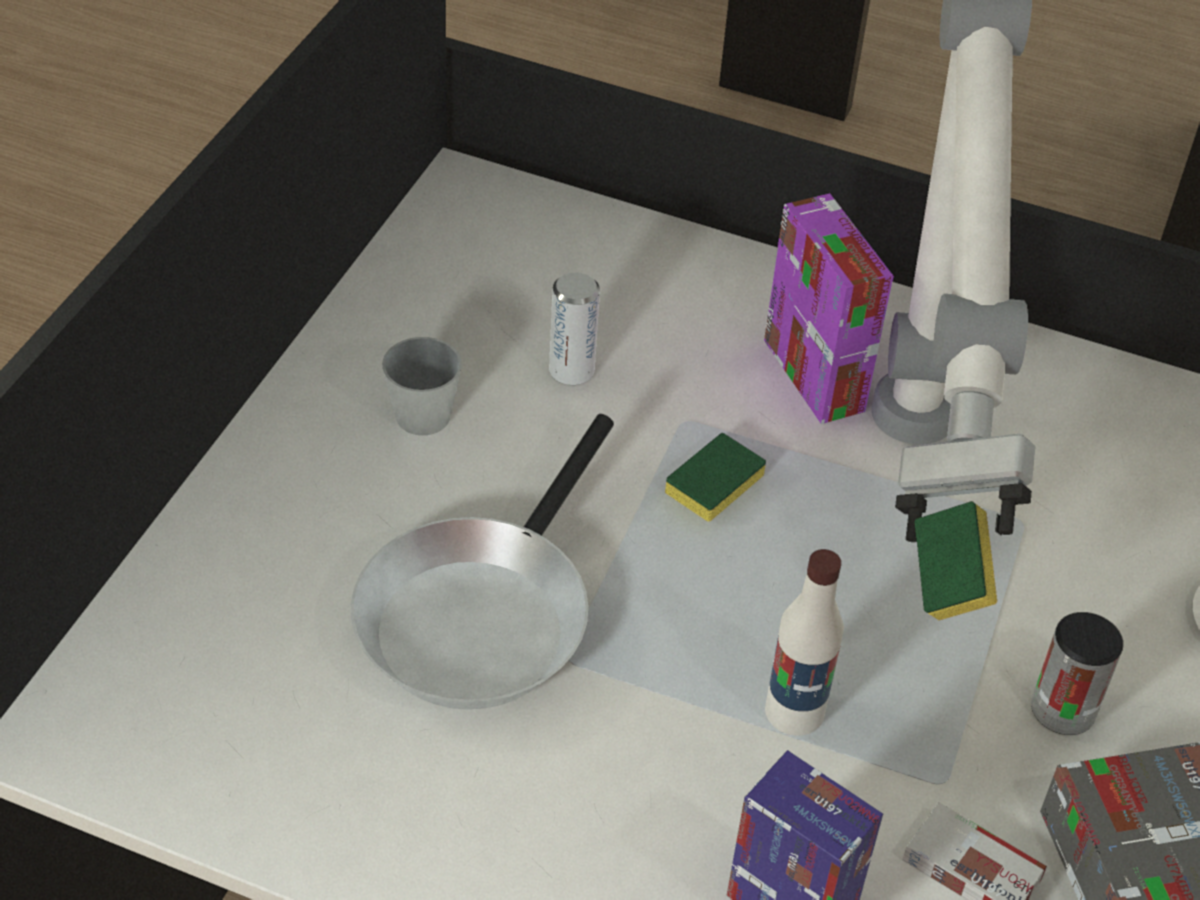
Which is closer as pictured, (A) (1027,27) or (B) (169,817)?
(B) (169,817)

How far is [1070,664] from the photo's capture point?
1.91 m

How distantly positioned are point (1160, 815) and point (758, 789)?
396 mm

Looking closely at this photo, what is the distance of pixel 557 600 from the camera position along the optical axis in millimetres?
2056

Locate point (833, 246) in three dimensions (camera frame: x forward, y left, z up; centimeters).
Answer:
(216.3, -25.5, 22.2)

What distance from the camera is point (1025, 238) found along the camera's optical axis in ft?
7.78

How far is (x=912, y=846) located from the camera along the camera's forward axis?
1855mm

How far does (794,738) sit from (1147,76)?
259.8 cm

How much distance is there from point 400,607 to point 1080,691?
68.9cm

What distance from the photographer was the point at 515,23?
415.2 centimetres

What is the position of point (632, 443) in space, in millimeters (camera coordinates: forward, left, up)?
(2233, -37, 7)

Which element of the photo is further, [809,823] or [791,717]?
[791,717]

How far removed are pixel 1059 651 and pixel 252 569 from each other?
0.83 m

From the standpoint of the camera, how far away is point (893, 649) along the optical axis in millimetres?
2046

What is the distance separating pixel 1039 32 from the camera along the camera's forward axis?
4.23 m

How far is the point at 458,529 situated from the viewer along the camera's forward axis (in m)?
2.08

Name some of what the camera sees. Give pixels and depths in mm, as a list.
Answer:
- pan (476, 601): 2059 mm
- box (827, 307): 2174 mm

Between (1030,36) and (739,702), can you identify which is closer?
(739,702)
